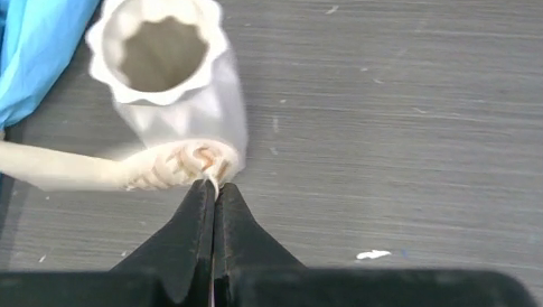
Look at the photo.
Along the optical axis, what's the offset from the spot at pixel 212,14 to the spot at pixel 254,131? Answer in a sentence.
Taking the spot at pixel 212,14 as the reference, the spot at pixel 254,131 is farther away by 23.4 centimetres.
Camera-to-spot at pixel 423,213 range? Answer in a sentence.
The distance between the camera and the spot at pixel 423,213 comes out to 46.0 centimetres.
Depth estimate for the spot at pixel 476,57, please. Answer in a sentence.
The spot at pixel 476,57 sits 49.5 centimetres from the camera.
